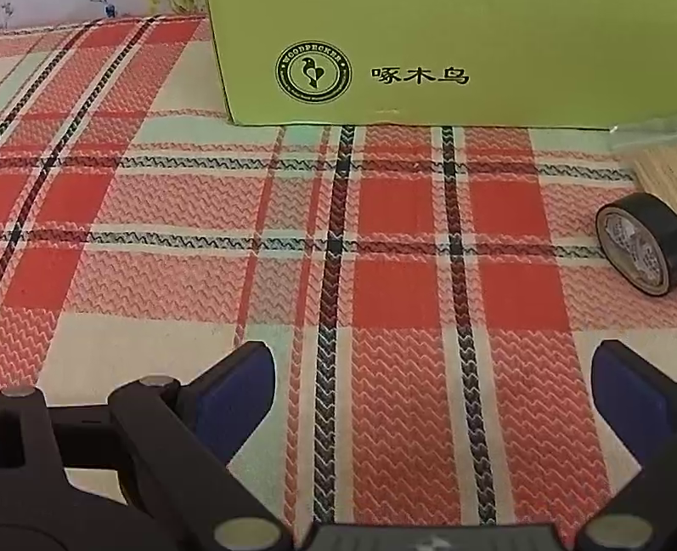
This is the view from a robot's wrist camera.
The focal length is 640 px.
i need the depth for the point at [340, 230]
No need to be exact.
27 cm
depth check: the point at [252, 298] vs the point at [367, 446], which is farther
the point at [252, 298]
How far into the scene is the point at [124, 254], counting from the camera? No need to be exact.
26 cm
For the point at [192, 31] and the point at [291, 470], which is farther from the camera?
the point at [192, 31]
